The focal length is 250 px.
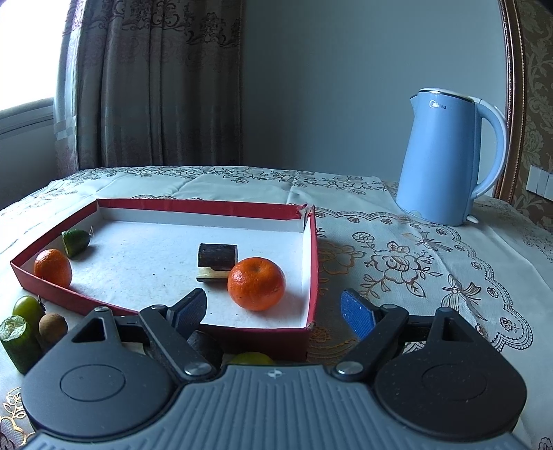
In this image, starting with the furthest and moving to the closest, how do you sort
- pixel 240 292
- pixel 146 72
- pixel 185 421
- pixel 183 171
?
pixel 146 72
pixel 183 171
pixel 240 292
pixel 185 421

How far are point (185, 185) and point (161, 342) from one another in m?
0.465

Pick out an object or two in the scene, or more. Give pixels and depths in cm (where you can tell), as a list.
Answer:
- blue kettle (446,159): 35.1 cm
- red box (313,262): 22.0 cm
- dark block (217,262): 21.4 cm
- small brown fruit (53,325)

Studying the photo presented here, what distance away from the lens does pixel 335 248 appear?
0.302m

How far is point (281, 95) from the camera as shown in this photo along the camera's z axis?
1129 millimetres

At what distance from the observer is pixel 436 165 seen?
36.4 cm

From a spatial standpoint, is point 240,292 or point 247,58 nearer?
point 240,292

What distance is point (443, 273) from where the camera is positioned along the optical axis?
24.8cm

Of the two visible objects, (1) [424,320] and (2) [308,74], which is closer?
(1) [424,320]

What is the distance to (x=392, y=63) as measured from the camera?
82.3 cm

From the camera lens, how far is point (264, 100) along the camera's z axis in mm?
1182

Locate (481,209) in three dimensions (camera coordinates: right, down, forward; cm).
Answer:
(49.5, -5.1, 47.1)

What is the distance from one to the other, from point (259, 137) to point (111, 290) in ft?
3.911

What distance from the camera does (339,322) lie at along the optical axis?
0.198 m

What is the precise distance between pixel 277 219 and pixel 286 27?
118.1 cm

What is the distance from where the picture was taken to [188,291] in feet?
0.728

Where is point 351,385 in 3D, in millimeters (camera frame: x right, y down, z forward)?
(18, 36, 50)

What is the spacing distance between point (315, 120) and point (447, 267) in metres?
0.997
